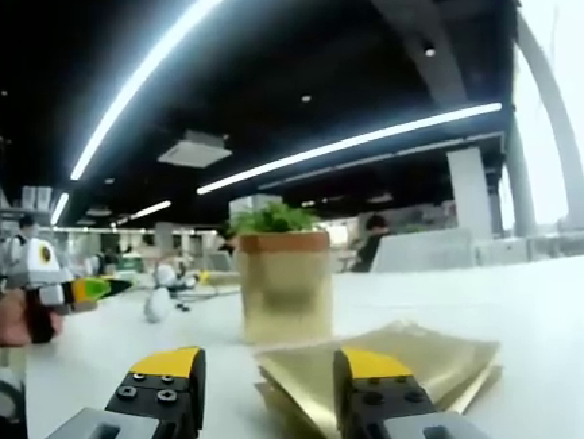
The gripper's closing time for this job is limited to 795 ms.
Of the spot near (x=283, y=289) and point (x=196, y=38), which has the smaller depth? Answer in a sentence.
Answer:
Comparing the spot near (x=283, y=289) and point (x=196, y=38), the smaller distance from the camera belongs to the spot near (x=283, y=289).
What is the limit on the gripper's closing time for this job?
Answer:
795 ms
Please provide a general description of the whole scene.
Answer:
The photo shows a white table in a large indoor space with a dark ceiling and long strip lights. A tan, upright container with green foliage visible at its top stands on the table, with flat gold-coloured packets lying in front of it. Two black gripper fingers with yellow parts are visible at the bottom, and a hand and other equipment can be seen to the left.
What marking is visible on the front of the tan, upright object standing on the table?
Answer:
There is a blurred, darker patch on its front.
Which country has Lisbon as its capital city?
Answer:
Lisbon is the capital city of Portugal.
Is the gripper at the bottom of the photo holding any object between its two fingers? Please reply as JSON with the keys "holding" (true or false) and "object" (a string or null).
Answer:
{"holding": false, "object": null}
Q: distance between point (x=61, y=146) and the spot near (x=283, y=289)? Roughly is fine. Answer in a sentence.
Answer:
From point (x=61, y=146) to the spot near (x=283, y=289) it is 479 cm.
